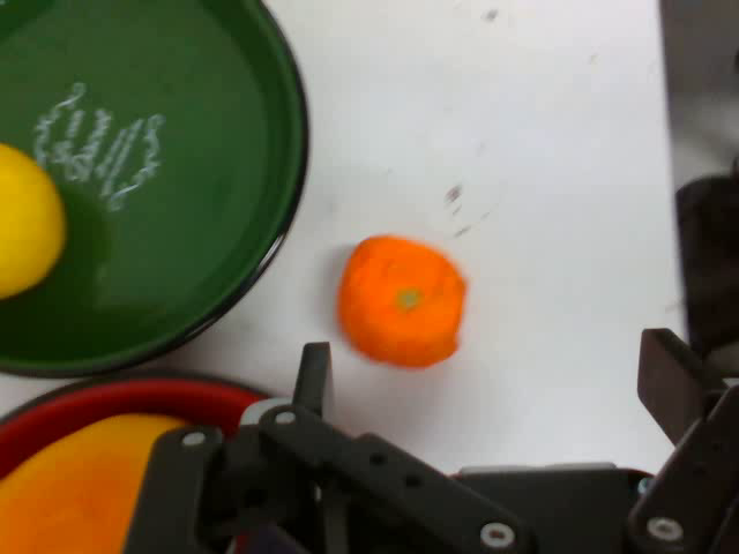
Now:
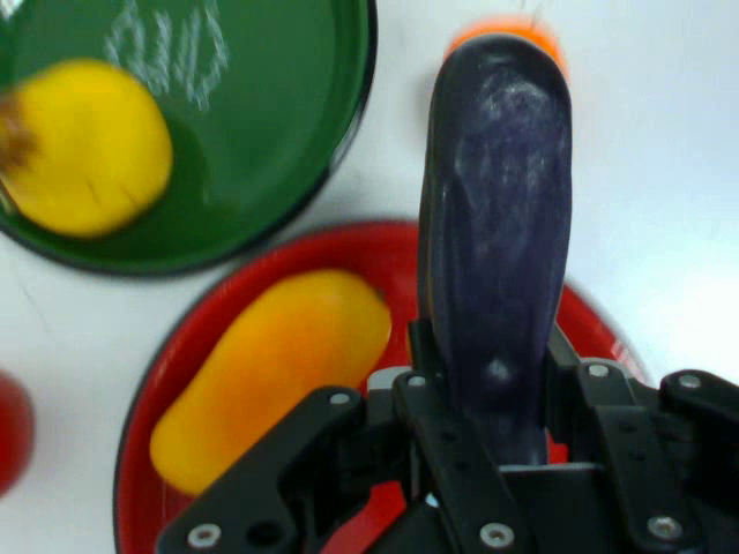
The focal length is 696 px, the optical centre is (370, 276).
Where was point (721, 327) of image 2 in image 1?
out of view
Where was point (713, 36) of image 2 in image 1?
[658, 284]
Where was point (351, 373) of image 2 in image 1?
hidden
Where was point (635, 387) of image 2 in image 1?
out of view
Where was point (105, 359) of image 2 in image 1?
out of view
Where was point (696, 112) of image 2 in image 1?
[619, 356]
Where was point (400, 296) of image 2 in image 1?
hidden
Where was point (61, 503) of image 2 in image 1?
out of view
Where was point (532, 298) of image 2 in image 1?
out of view
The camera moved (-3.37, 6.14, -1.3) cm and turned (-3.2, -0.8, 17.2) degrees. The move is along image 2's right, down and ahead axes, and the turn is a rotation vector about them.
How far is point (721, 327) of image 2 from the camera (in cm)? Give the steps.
Match in image 1: out of view, so can't triangulate
Depth by eye ≈ 33.0 cm
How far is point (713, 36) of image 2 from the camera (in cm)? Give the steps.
Match in image 1: (658, 284)
Lens distortion: small
Without the rotation = (658, 284) rotated by (3.2, 0.8, -17.2) degrees = (654, 158)
Disparity in y = 158 - 36 = 122 px
Pixels from centre = 158 - 276 = -118 px
Depth = (focal length · move down - pixels from centre · move ahead) / disparity = (696 · 6.14 - (-118) · (-1.3)) / 122 = (4273.44 - 153.4) / 122 = 4120.04 / 122 = 33.8 cm
